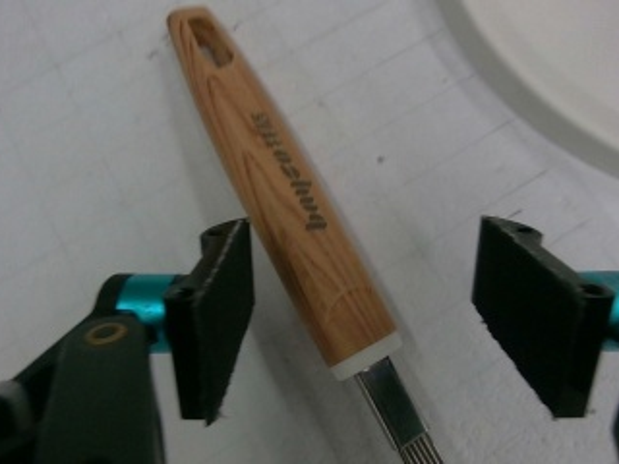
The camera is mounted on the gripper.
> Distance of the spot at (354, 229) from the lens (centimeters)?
13.0 centimeters
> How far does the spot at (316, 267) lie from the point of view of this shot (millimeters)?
104 millimeters
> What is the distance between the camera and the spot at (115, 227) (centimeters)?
13.4 centimeters
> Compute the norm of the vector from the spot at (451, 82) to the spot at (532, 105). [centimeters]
2.6 centimeters
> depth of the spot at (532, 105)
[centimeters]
12.8 centimeters
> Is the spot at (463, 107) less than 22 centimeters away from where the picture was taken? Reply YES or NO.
YES
